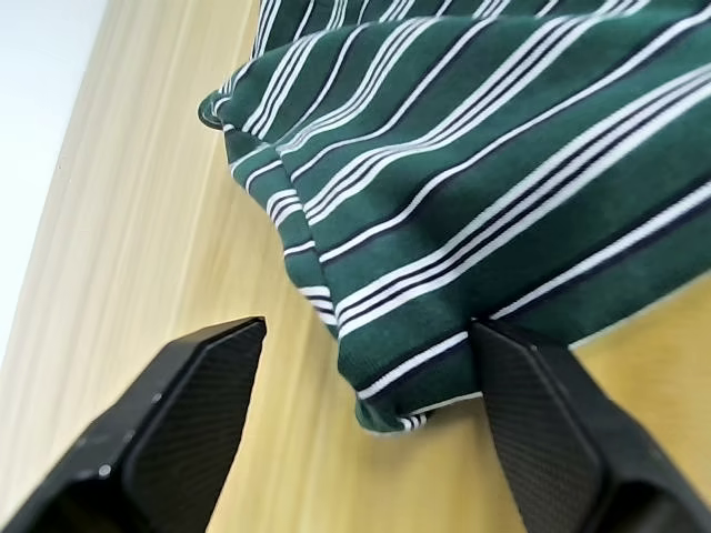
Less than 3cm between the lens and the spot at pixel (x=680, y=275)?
No.
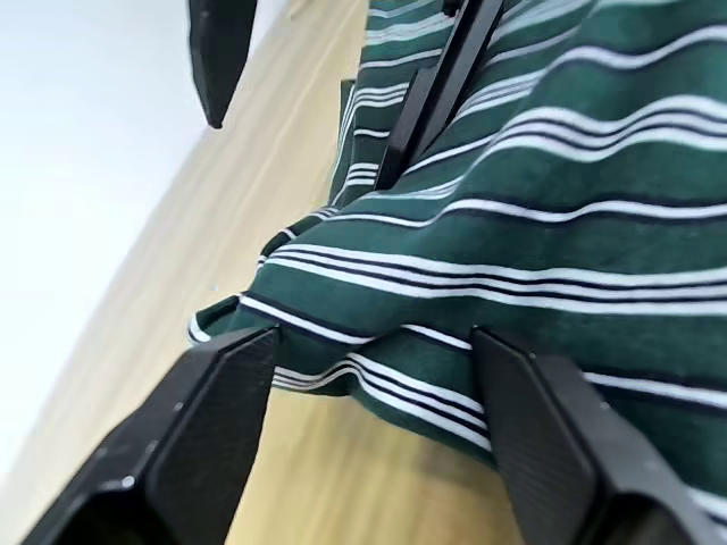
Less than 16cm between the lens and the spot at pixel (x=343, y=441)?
Yes.
